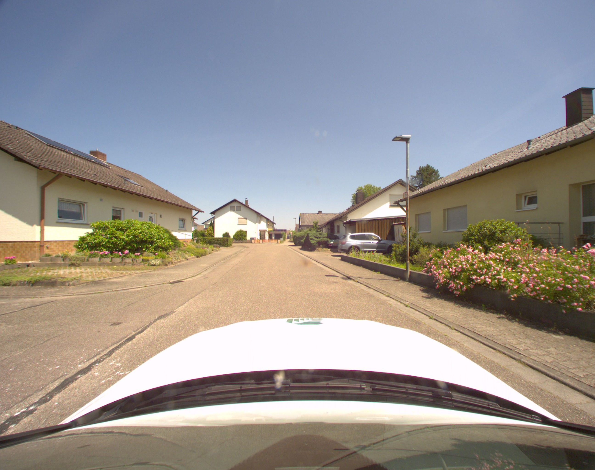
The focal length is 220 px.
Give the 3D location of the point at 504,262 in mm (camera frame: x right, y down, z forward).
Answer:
(4381, 620, 4800)

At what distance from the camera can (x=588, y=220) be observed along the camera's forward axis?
641 centimetres

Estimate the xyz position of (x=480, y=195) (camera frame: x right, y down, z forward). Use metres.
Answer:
(7.75, -1.65, 9.66)

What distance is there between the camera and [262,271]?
9623 millimetres

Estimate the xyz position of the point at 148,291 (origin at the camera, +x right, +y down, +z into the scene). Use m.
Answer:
(-4.31, 1.61, 6.26)

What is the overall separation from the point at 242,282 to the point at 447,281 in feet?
19.1

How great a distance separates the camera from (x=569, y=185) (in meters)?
6.62

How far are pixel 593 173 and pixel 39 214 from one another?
1975 cm

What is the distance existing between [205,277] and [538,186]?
39.7ft

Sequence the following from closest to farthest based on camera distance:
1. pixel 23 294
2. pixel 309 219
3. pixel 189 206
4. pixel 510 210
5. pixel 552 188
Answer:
pixel 23 294 → pixel 552 188 → pixel 510 210 → pixel 189 206 → pixel 309 219

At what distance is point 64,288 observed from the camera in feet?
21.4

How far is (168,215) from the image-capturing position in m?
19.4

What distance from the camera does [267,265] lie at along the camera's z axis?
1176 cm

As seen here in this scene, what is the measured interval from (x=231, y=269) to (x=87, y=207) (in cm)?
889

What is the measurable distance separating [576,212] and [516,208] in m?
1.60

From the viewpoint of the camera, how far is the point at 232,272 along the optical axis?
31.7 ft

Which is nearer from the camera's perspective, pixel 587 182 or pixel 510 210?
pixel 587 182

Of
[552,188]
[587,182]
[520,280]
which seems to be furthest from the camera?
[552,188]

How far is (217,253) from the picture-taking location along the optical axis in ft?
64.7

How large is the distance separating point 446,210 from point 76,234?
19.4 metres

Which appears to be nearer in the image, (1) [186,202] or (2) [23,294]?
(2) [23,294]

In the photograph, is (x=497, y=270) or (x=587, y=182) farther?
(x=587, y=182)

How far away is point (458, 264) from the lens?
5.24m
